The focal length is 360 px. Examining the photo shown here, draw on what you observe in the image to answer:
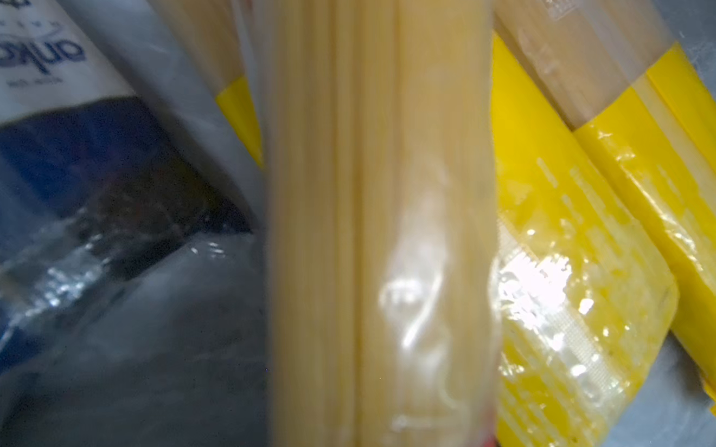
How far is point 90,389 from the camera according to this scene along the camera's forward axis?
0.10 m

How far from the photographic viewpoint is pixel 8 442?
3.74 inches

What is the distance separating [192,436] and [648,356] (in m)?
0.13

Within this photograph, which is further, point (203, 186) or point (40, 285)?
point (203, 186)

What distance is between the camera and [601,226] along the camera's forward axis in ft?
0.34

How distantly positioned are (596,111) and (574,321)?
0.07m

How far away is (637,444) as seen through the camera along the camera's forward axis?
13.4cm

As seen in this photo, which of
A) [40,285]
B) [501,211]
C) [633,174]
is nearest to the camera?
[40,285]

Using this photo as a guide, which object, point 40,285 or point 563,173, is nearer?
point 40,285

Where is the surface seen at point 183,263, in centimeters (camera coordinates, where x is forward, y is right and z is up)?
(10.8, -4.8, -1.0)

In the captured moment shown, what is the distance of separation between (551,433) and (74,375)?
12.6 centimetres

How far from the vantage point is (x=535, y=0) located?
0.12m

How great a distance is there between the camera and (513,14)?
119mm

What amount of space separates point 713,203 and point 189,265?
0.18 metres

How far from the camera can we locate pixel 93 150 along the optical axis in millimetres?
82

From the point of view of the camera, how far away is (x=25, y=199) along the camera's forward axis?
0.07 m

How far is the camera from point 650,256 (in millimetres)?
111

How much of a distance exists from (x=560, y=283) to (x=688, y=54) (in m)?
0.17

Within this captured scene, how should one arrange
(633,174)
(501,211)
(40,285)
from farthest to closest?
(633,174) > (501,211) > (40,285)

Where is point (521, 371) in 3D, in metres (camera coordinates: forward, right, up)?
(0.098, 0.045, -0.038)

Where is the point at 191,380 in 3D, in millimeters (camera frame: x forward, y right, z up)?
(105, -44, -39)
